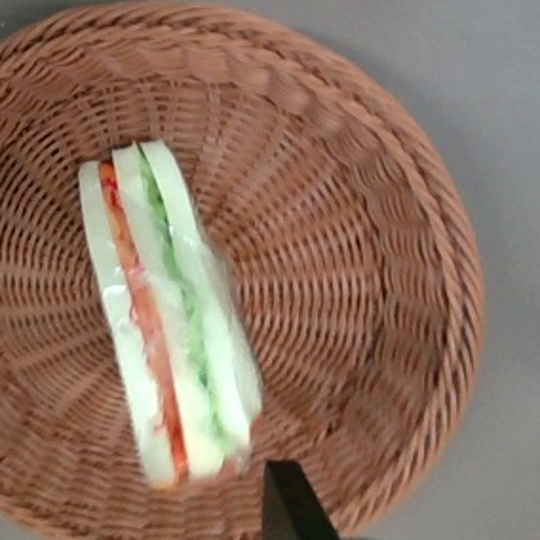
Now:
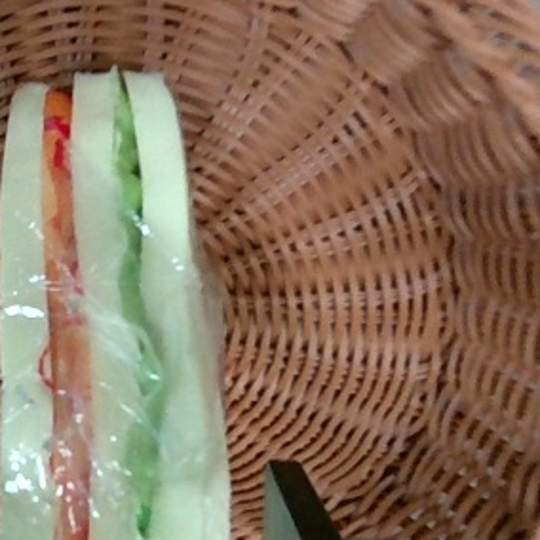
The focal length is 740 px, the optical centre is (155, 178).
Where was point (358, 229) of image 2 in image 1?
[303, 204]
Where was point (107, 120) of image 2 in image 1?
[137, 174]
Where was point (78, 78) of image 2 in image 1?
[115, 153]
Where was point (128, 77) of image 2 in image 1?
[143, 146]
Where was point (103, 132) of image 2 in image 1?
[136, 181]
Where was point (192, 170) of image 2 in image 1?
[194, 191]
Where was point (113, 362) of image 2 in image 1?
[169, 305]
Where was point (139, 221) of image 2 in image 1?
[167, 225]
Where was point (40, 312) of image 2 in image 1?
[124, 287]
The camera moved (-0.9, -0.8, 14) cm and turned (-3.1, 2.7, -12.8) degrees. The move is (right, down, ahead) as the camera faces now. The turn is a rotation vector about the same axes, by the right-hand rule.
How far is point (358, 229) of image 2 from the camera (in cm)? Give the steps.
Same point in image 1: (303, 204)
Lens distortion: small
Corrected for the turn = (303, 204) rotated by (3.1, -2.7, 12.8) degrees = (262, 192)
Disparity in x = 262 - 358 = -96 px
Pixels from centre = 262 - 155 = 107 px
Depth = (focal length * move right - pixels from centre * move ahead) / disparity = (740 * (-0.9) - 107 * 14) / (-96) = (-666 - 1498) / (-96) = -2164 / (-96) = 22.5 cm
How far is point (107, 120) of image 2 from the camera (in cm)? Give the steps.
Same point in image 1: (137, 174)
Lens distortion: small
Corrected for the turn = (137, 174) rotated by (3.1, -2.7, 12.8) degrees = (108, 126)
Disparity in y = 126 - 120 = 6 px, too small to triangulate
Estimated depth ~ 20.0 cm
